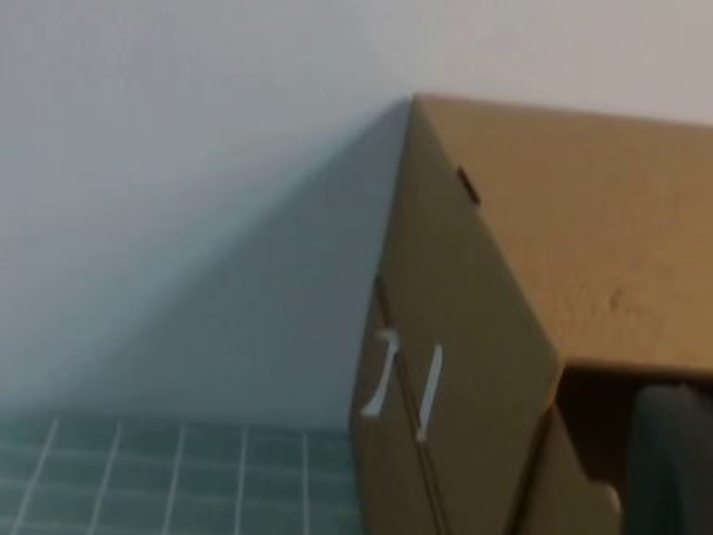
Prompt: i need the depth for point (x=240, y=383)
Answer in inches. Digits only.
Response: 31.4

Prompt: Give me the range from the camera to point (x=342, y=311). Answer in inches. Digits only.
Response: 30.4

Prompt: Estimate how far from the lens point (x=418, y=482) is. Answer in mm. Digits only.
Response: 572

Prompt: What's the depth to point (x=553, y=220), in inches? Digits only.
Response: 20.2

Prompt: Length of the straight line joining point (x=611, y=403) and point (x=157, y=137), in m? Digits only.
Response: 0.402

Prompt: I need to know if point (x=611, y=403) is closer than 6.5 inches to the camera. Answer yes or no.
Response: No

